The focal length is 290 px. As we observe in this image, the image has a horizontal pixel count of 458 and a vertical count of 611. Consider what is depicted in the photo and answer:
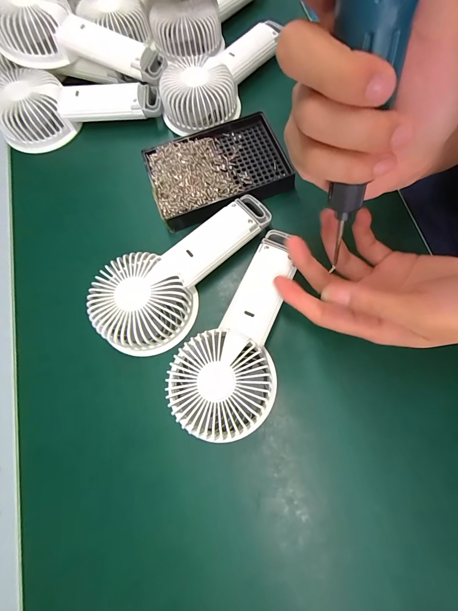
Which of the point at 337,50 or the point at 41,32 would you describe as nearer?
the point at 337,50

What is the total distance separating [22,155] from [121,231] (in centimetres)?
15.0

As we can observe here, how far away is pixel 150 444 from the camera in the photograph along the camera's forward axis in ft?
0.845

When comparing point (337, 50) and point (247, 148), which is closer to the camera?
point (337, 50)

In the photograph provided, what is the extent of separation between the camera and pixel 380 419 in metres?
0.245

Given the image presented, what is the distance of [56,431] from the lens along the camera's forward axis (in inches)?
10.74

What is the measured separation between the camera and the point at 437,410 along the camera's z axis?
0.775 ft

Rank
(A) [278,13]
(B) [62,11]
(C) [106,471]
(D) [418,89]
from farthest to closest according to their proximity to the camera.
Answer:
(A) [278,13] > (B) [62,11] > (C) [106,471] > (D) [418,89]

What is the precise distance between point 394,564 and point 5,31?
577 millimetres

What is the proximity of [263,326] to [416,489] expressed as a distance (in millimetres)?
174

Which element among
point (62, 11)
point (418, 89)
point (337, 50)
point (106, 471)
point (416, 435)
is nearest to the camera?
point (337, 50)

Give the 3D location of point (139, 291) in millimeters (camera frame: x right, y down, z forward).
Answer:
(-71, -13, 249)

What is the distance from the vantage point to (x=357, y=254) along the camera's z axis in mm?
234

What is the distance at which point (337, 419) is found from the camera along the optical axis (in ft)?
0.818

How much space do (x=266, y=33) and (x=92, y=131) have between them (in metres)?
0.234

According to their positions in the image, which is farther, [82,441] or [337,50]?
[82,441]

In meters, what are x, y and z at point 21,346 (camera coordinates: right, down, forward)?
(-0.187, 0.036, 0.297)

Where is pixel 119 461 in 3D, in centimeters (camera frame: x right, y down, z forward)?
(-8.5, 12.4, 26.0)

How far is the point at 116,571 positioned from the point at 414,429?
252mm

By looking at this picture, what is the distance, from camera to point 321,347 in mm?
261

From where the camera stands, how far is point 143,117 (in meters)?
0.324

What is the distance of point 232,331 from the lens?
239 millimetres

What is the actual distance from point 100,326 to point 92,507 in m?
0.140
